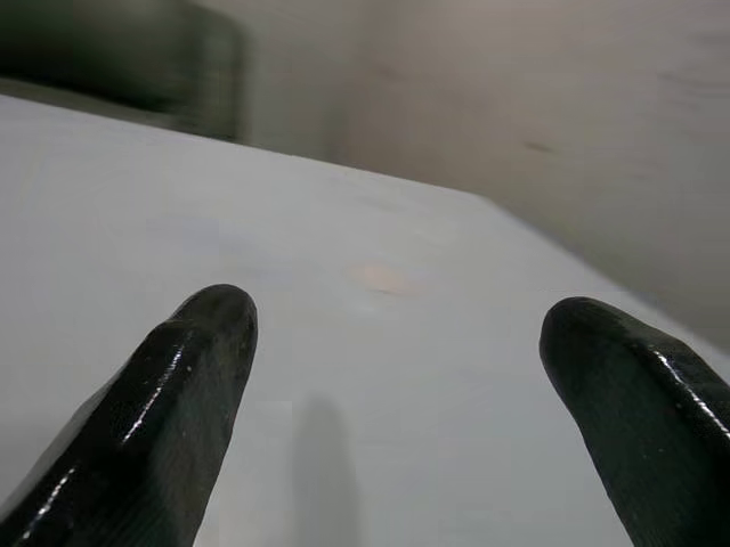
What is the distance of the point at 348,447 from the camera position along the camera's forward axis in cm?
20.1

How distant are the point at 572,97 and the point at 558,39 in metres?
0.118

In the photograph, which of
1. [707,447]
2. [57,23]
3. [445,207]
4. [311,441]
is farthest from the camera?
[57,23]

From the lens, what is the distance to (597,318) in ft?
0.282

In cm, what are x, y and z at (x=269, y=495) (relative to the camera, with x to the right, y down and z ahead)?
(-3.7, 8.1, 16.8)

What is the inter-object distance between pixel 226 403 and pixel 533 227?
0.869m

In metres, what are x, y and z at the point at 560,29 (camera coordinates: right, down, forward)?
(0.352, -0.455, 0.857)

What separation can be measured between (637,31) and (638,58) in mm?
48

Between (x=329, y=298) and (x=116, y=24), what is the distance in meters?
1.084

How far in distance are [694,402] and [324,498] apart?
14.4cm

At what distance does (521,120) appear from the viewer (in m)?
0.904

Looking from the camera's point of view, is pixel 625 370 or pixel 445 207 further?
pixel 445 207

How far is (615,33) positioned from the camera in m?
0.818

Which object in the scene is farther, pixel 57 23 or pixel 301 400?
pixel 57 23

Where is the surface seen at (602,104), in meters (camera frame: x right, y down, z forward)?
(0.413, -0.302, 0.823)

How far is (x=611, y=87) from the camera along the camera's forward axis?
819 mm

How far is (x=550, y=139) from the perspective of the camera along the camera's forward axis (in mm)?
862

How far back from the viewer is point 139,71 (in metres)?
1.093

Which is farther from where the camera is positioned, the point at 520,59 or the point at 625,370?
the point at 520,59

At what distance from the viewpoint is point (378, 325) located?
1.005 feet

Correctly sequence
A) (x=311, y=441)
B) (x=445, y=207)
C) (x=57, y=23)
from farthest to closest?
(x=57, y=23) > (x=445, y=207) > (x=311, y=441)

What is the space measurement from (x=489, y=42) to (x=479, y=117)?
0.160 metres

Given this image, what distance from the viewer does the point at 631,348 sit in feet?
0.241
